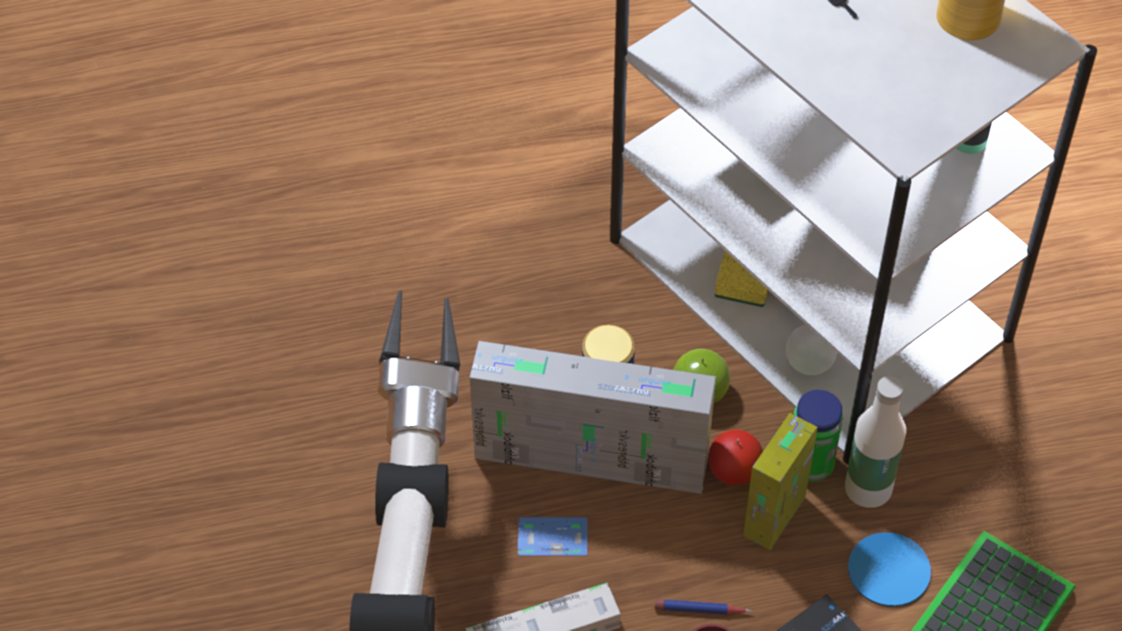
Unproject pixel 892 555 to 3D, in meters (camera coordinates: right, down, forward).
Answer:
(0.410, 0.296, 2.762)

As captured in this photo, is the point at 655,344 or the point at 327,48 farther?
the point at 327,48

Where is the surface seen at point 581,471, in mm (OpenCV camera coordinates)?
(26, 198, 2826)

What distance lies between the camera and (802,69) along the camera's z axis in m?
2.473

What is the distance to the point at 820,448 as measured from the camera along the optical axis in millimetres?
2755

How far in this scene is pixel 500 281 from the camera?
9.868ft

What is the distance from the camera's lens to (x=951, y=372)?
2913 millimetres

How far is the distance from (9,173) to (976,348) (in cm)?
134.9

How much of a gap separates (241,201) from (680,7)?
2.350 feet

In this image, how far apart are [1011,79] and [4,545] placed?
4.411 feet

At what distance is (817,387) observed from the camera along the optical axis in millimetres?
2900

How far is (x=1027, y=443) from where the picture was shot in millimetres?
2860

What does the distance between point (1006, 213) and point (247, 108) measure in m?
1.077

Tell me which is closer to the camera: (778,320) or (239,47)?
(778,320)

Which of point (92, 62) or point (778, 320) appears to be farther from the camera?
point (92, 62)

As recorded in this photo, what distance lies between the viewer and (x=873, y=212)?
2.594 m

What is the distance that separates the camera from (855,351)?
270.7 centimetres
